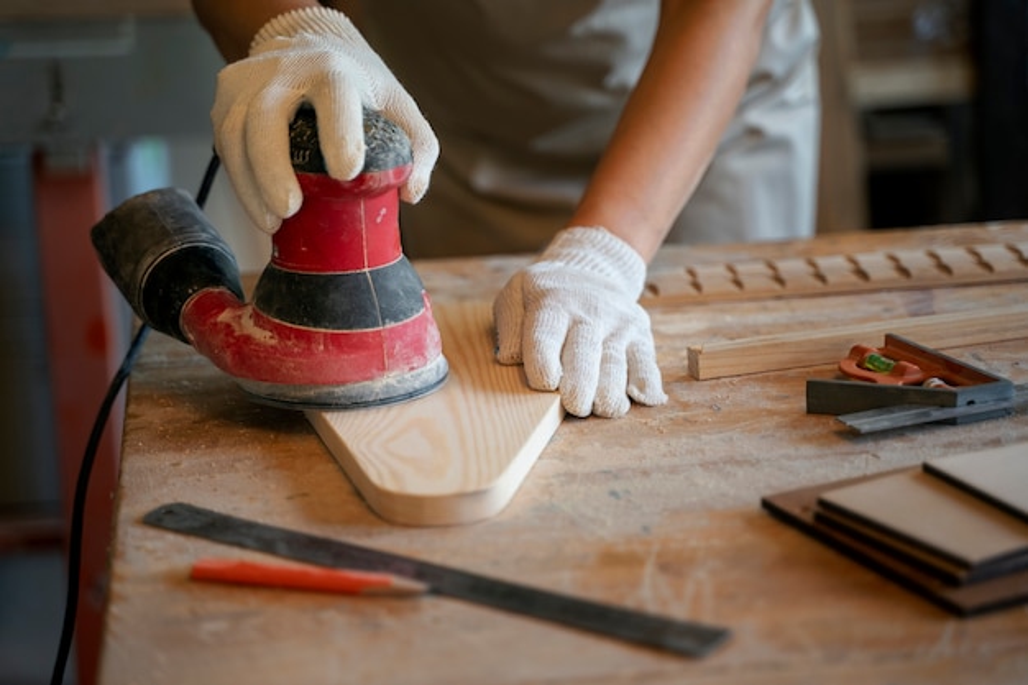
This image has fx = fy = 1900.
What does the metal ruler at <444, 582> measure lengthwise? 0.292 meters
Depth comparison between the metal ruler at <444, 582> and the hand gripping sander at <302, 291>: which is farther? The hand gripping sander
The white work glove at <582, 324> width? 0.095 meters
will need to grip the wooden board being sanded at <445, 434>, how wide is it 0.119 meters
